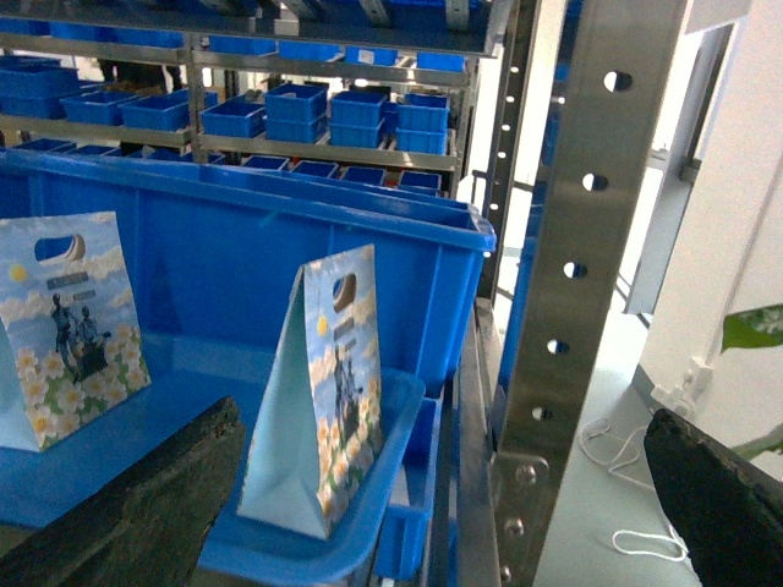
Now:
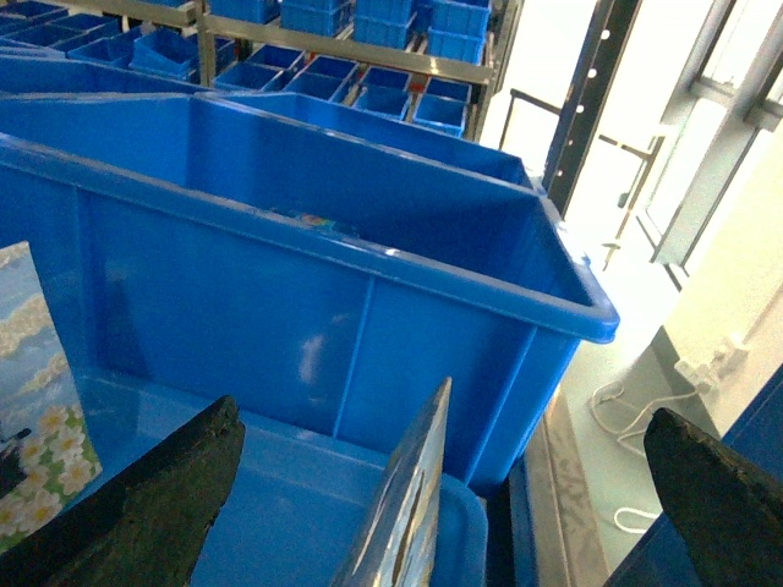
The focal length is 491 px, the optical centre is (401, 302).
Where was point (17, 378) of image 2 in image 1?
[106, 296]
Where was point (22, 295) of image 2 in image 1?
[111, 244]
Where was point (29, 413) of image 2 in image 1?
[111, 322]
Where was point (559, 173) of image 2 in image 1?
[495, 205]
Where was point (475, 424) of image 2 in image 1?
[414, 329]
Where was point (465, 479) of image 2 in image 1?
[413, 373]
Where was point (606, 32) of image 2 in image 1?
[510, 97]
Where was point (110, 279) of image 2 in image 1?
[158, 251]
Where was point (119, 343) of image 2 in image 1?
[161, 301]
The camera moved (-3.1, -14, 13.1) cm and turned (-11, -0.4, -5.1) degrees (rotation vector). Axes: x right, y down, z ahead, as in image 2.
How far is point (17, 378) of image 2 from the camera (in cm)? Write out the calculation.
Match in image 1: (106, 296)
Lens distortion: small
With the camera's turn undone = (106, 296) rotated by (11, 0.4, 5.1) degrees = (109, 174)
Disparity in y = 174 - 378 = -204 px
Pixels from centre = 174 - 302 = -128 px
Depth = (focal length × move down - pixels from centre × move ahead) / disparity = (491 × (-14) - (-128) × 13.1) / (-204) = (-6874 - (-1676.8)) / (-204) = -5197.2 / (-204) = 25.5 cm
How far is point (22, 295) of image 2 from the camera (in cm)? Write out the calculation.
Match in image 1: (111, 244)
Lens distortion: small
With the camera's turn undone = (111, 244) rotated by (11, 0.4, 5.1) degrees = (113, 118)
Disparity in y = 118 - 295 = -177 px
Pixels from centre = 118 - 302 = -184 px
Depth = (focal length × move down - pixels from centre × move ahead) / disparity = (491 × (-14) - (-184) × 13.1) / (-177) = (-6874 - (-2410.4)) / (-177) = -4463.6 / (-177) = 25.2 cm
